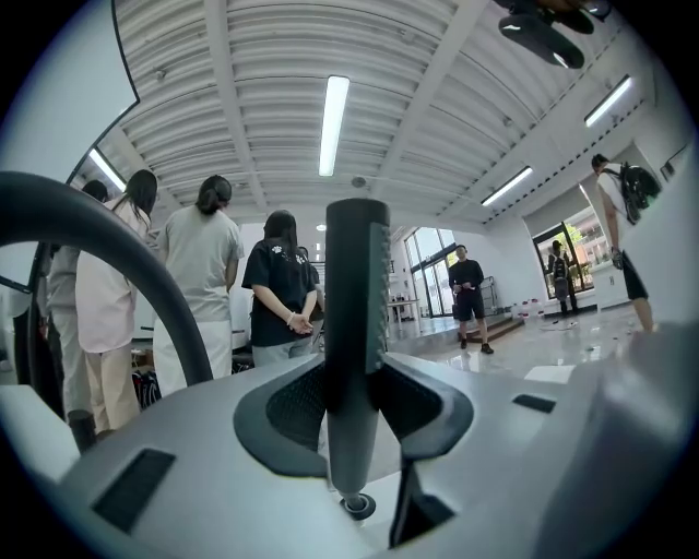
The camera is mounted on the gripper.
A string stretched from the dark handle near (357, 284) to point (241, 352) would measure three hundred eight centimetres.
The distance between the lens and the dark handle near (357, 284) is seven centimetres.
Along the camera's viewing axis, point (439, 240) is four hundred ninety-six centimetres out.
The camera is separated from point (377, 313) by eight centimetres.
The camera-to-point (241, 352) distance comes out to two hundred twenty-eight centimetres.
